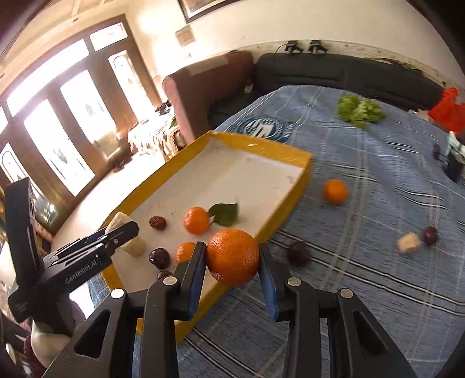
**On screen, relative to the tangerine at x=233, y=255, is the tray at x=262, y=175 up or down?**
up

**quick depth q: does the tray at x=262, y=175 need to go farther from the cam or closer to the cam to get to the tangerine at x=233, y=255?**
closer

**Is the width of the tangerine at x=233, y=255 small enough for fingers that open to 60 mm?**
yes

